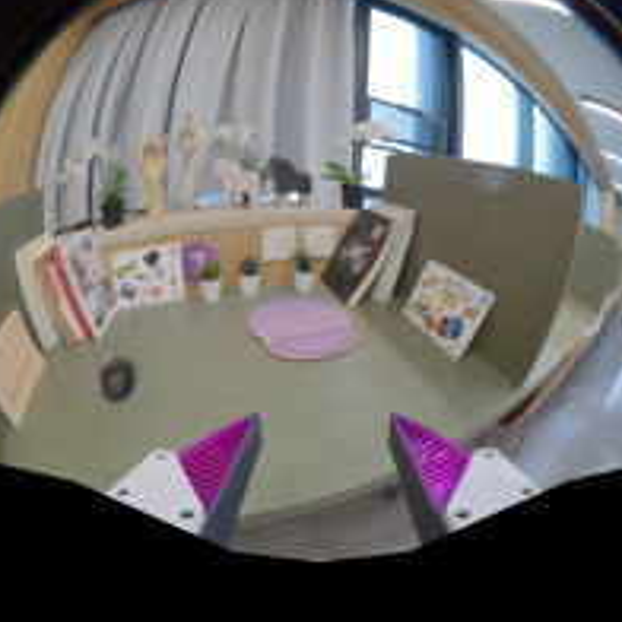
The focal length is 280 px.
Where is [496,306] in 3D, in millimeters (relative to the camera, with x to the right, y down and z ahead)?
(364, -9, 458)

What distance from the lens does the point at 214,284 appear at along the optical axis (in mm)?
671

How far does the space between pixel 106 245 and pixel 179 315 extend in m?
0.297

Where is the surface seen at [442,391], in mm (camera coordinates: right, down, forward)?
(227, 141, 429)

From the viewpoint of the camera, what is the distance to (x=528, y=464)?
33.61 inches

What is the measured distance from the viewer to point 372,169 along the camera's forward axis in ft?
4.169

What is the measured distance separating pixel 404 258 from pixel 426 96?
4.207ft

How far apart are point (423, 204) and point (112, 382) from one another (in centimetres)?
76.4

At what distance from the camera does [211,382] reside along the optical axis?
438 millimetres

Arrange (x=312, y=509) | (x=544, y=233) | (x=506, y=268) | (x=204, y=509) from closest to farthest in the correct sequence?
(x=204, y=509)
(x=312, y=509)
(x=544, y=233)
(x=506, y=268)

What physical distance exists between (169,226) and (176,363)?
0.363 meters

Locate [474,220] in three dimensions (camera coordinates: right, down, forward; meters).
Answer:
(0.335, -0.187, 0.479)

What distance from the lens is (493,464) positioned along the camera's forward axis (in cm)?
7.9

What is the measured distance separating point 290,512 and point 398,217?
642 mm

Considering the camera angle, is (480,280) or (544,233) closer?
(544,233)

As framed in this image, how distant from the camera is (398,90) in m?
1.095

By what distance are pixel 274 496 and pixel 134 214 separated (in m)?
0.922

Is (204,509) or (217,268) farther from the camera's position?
(217,268)

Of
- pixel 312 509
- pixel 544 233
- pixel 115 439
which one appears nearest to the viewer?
pixel 312 509

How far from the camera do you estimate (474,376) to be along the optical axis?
45.9 centimetres

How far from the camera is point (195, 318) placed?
24.17 inches

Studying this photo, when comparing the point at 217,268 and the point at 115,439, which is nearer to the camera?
the point at 115,439

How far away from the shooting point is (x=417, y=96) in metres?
1.144
